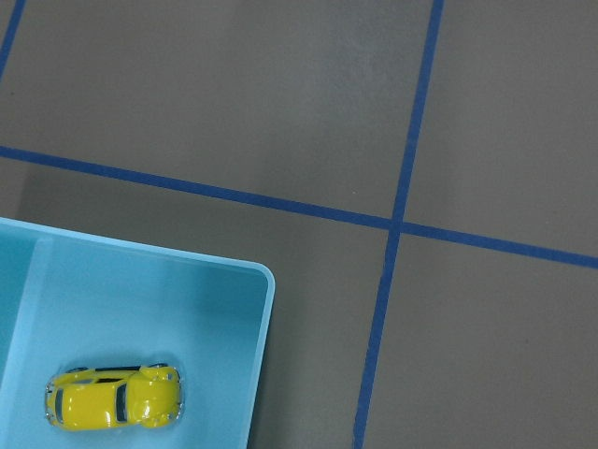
(1) I'd like to know the width of the car at (96, 398). Measure in m.
Solution: 0.048 m
(2) Figure out the length of the car at (96, 398). Measure in m.
Solution: 0.112 m
(3) How far from the camera would you say the car at (96, 398) is? Measure in m.
Solution: 0.350 m
